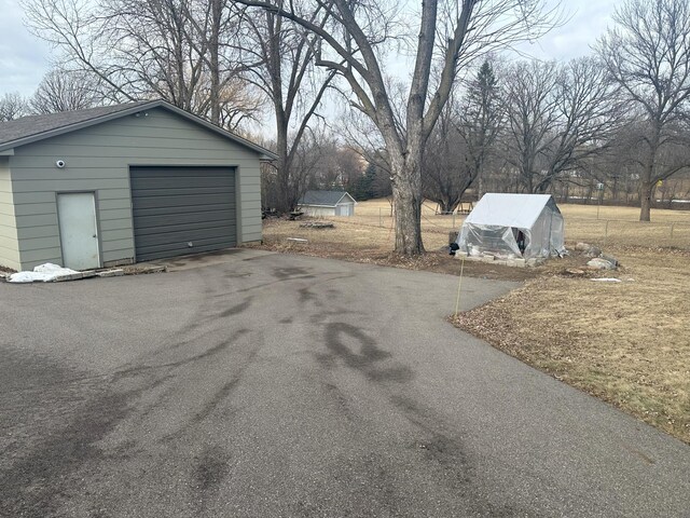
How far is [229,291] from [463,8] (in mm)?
9930

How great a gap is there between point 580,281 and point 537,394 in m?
6.99

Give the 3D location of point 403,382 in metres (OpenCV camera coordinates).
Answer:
(0.64, 1.34, 5.08)

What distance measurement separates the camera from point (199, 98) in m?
27.2

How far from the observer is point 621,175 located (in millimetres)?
48000

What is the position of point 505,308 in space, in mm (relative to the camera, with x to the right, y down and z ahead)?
(2899, 888, 8461)

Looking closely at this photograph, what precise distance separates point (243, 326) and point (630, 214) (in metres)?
46.4

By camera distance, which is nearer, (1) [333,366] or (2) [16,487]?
(2) [16,487]

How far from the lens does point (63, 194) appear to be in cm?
1110

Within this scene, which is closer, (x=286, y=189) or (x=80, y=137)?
(x=80, y=137)

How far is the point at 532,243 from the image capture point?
13.5 metres

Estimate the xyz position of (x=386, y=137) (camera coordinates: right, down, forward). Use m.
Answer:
(1.18, -3.44, 13.24)

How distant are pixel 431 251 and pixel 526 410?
1110 centimetres

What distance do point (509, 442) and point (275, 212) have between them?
2500 cm

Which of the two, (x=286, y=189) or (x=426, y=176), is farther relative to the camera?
(x=426, y=176)

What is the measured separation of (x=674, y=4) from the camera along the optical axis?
26.7 m

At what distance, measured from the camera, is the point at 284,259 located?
44.5 ft

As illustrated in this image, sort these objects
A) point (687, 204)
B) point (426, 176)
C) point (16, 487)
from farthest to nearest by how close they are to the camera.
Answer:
point (687, 204), point (426, 176), point (16, 487)

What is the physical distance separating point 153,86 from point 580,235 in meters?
22.7

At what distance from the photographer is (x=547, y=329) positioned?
709cm

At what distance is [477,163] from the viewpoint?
1542 inches

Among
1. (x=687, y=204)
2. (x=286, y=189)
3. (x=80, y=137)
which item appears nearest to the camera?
(x=80, y=137)

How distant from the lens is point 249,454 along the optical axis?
3590 millimetres
